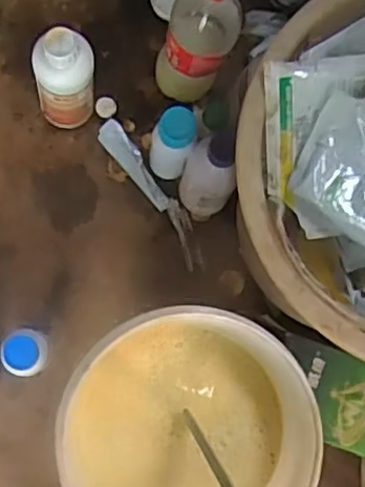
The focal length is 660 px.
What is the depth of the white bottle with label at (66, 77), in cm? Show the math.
Endpoints: (62, 25), (62, 128)
True span ≈ 16.1 cm
Span in the image = 128 − 25 = 103 px
Depth = focal length × true span / span in the image = 660 × 16.1 / 103 = 103.2 cm
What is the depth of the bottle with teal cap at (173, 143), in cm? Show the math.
Endpoints: (187, 107), (156, 176)
True span ≈ 12.1 cm
Span in the image = √((187 − 156)² + (176 − 107)²) = 76 px
Depth = focal length × true span / span in the image = 660 × 12.1 / 76 = 105.1 cm
